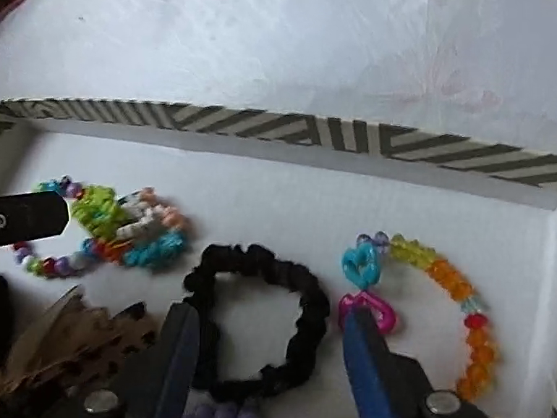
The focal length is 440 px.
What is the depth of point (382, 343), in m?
0.101
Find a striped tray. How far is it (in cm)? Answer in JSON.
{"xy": [496, 161], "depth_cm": 15.0}
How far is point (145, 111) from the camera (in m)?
0.211
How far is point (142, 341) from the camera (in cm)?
17.7
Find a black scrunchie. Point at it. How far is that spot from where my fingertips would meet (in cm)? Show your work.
Where the fingertips would meet: pixel (269, 325), depth ≈ 12.9 cm
Black scrunchie: pixel (255, 262), depth ≈ 17.8 cm
Forward = object depth − fingertip depth = 17.8 − 12.9 = 4.9 cm
Right of the fingertips ≈ -0.5 cm
Down from the fingertips ≈ -1.2 cm
Distance = √(forward² + right² + down²) = √(4.9² + (-0.5)² + (-1.2)²) = 5.1 cm
